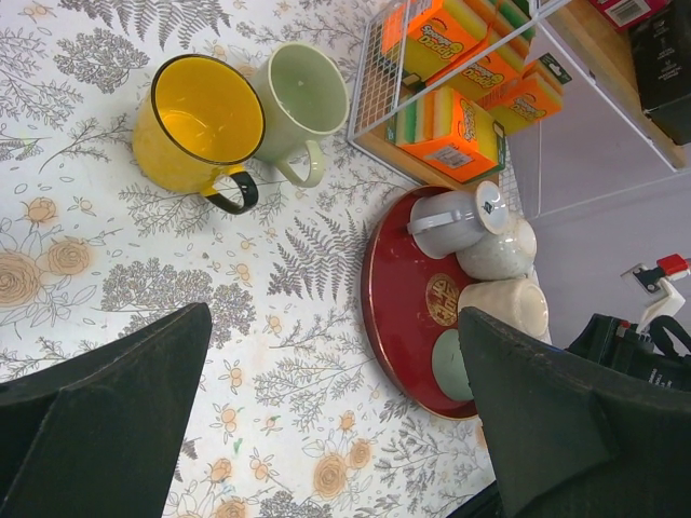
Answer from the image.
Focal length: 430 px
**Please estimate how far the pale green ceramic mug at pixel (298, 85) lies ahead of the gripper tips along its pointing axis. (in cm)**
roughly 31.4 centimeters

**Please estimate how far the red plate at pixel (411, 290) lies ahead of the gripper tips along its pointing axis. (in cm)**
roughly 23.2 centimeters

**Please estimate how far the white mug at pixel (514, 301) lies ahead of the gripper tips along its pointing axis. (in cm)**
roughly 21.4 centimeters

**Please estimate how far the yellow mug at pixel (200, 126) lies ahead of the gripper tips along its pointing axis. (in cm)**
roughly 25.7 centimeters

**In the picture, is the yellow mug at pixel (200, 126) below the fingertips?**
no

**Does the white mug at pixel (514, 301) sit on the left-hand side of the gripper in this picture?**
no

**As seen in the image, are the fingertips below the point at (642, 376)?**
no

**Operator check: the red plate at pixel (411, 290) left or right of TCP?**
right

